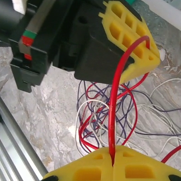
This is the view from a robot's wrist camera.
<question>From the camera's point of view, which is nearer: the spot at (11, 2) or the spot at (124, 77)?</question>
<answer>the spot at (11, 2)</answer>
<question>From the camera's point of view, which is nearer: the spot at (166, 92) or the spot at (1, 35)?</question>
<answer>the spot at (1, 35)</answer>
<question>From the camera's point of view, which is nearer: the spot at (1, 155) or the spot at (129, 96)?</question>
<answer>the spot at (129, 96)</answer>
<question>Let me know the depth of the spot at (21, 1). Round it.</question>
<answer>9 cm</answer>
<question>Can you measure the spot at (166, 92) to the spot at (1, 155)? Round it.</question>
<answer>36 cm</answer>
